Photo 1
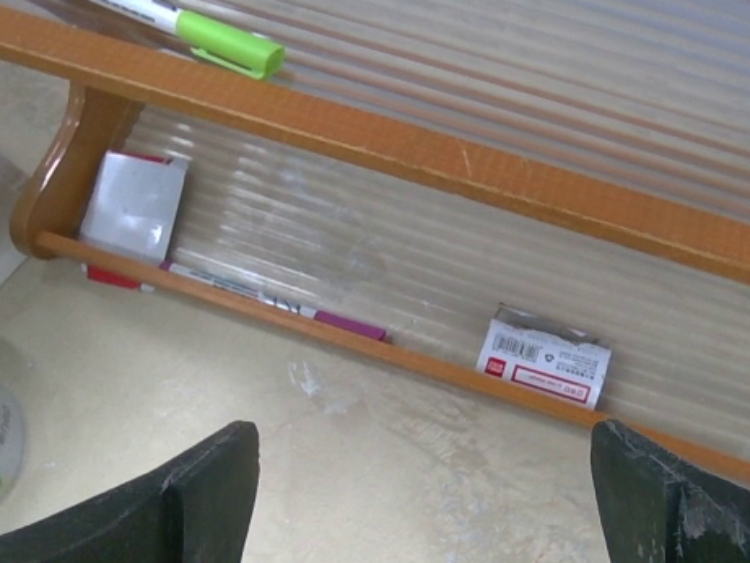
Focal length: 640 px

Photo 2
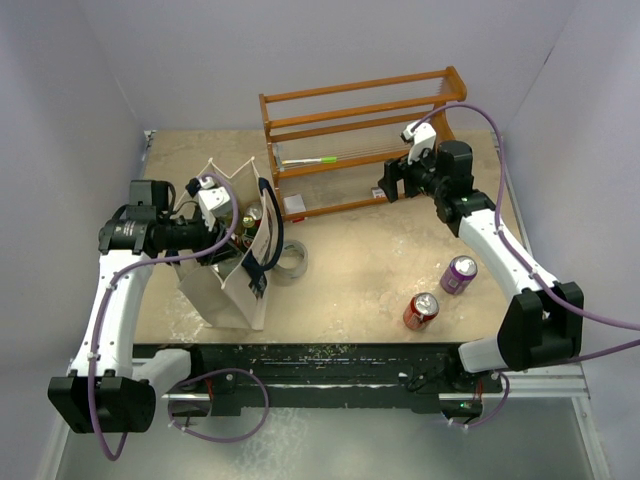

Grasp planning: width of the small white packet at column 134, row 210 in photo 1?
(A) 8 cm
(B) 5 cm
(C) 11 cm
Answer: (B)
